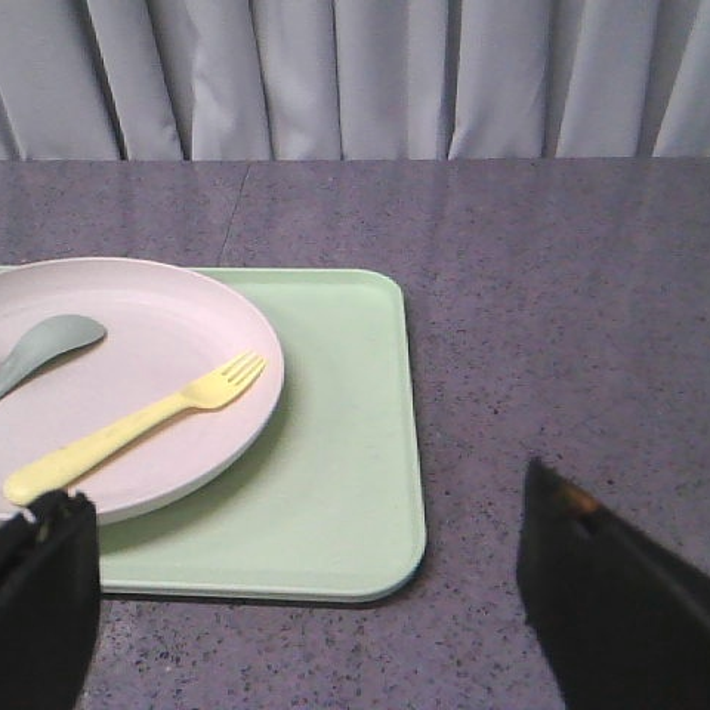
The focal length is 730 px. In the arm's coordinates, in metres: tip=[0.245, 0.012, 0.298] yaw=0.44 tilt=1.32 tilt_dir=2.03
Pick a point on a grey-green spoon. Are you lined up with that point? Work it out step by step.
Grey-green spoon: at (53, 336)
Going straight down, the gripper lands: below the picture
Error right in the picture ≈ -0.165 m
Error up in the picture ≈ 0.299 m
Picture right, in the arm's axes = (cos(yaw), sin(yaw)) = (cos(0.44), sin(0.44)) = (0.905, 0.426)
Picture up, in the arm's axes = (-sin(yaw), cos(yaw)) = (-0.426, 0.905)
Move = error right · picture right + error up · picture up = -0.165 · (0.905, 0.426) + 0.299 · (-0.426, 0.905) = (-0.277, 0.200) m
Goal = tip + move = (0.245, 0.012) + (-0.277, 0.200) = (-0.032, 0.212) m
Distance to move = √((-0.277)² + 0.200²) = 0.342 m
Lined up (within 0.02 m)? 0.342 ≥ 0.02, so no
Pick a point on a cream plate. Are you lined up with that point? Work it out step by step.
Cream plate: at (172, 321)
Going straight down, the gripper lands: below the picture
Error right in the picture ≈ -0.096 m
Error up in the picture ≈ 0.329 m
Picture right, in the arm's axes = (cos(yaw), sin(yaw)) = (cos(0.44), sin(0.44)) = (0.905, 0.426)
Picture up, in the arm's axes = (-sin(yaw), cos(yaw)) = (-0.426, 0.905)
Move = error right · picture right + error up · picture up = -0.096 · (0.905, 0.426) + 0.329 · (-0.426, 0.905) = (-0.227, 0.257) m
Goal = tip + move = (0.245, 0.012) + (-0.227, 0.257) = (0.018, 0.269) m
Distance to move = √((-0.227)² + 0.257²) = 0.343 m
Lined up (within 0.02 m)? 0.343 ≥ 0.02, so no
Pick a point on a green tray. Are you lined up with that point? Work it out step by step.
Green tray: at (317, 514)
Going straight down, the gripper lands: below the picture
Error right in the picture ≈ -0.004 m
Error up in the picture ≈ 0.168 m
Picture right, in the arm's axes = (cos(yaw), sin(yaw)) = (cos(0.44), sin(0.44)) = (0.905, 0.426)
Picture up, in the arm's axes = (-sin(yaw), cos(yaw)) = (-0.426, 0.905)
Move = error right · picture right + error up · picture up = -0.004 · (0.905, 0.426) + 0.168 · (-0.426, 0.905) = (-0.075, 0.150) m
Goal = tip + move = (0.245, 0.012) + (-0.075, 0.150) = (0.170, 0.162) m
Distance to move = √((-0.075)² + 0.150²) = 0.168 m
Lined up (within 0.02 m)? 0.168 ≥ 0.02, so no
